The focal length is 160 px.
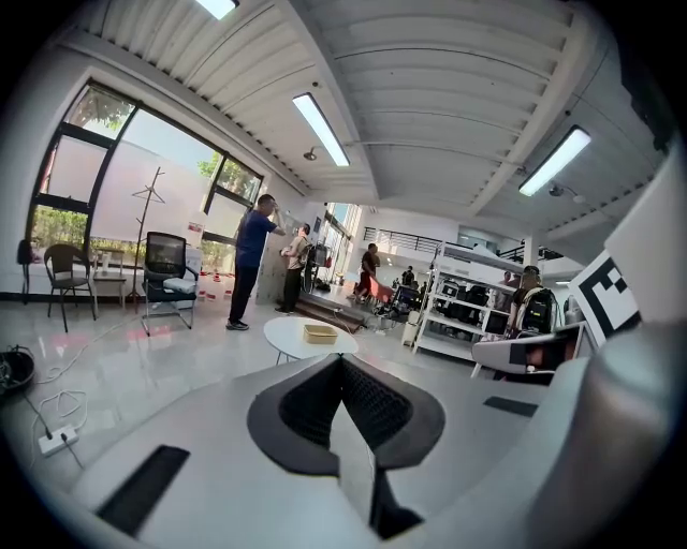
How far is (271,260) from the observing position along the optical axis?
287.2 centimetres

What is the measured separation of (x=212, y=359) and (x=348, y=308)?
2.67 m

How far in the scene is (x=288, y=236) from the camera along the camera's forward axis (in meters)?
3.16

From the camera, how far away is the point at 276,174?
2.92m

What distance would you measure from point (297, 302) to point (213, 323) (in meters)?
1.79

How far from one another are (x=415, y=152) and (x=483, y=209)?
6.033ft

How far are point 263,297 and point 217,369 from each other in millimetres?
1935

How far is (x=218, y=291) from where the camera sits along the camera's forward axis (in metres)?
2.02

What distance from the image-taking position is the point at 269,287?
2987mm

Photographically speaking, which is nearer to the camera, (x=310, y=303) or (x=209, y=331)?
(x=209, y=331)

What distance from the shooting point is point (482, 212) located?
237.8 centimetres

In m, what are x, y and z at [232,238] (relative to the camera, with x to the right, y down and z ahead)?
(-2.063, -0.758, 2.716)

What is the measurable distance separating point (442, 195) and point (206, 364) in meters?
4.10

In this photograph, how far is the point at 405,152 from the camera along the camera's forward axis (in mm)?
1843

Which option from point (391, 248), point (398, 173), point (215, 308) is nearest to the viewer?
point (215, 308)

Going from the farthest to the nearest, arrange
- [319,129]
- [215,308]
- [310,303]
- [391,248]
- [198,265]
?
[391,248], [310,303], [215,308], [198,265], [319,129]

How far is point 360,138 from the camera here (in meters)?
1.63

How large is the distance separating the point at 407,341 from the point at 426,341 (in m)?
0.34

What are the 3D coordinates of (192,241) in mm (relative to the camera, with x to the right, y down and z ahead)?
(-1952, -481, 1673)

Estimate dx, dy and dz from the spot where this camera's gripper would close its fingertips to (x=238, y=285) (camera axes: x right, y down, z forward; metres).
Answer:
(-1.177, 0.037, 1.577)

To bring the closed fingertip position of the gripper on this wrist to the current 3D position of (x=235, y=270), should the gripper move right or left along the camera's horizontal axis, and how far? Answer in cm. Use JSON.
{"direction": "left", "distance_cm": 125.0}

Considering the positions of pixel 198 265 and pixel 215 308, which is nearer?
pixel 198 265

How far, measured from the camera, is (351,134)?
5.126 feet

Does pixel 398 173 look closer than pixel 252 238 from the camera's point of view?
No

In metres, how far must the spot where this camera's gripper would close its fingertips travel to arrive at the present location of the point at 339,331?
0.88

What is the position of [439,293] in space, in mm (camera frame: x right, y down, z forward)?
(1635, 253, 2401)

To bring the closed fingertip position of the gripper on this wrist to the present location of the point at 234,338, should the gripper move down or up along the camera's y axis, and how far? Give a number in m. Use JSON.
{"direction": "down", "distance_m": 0.620}
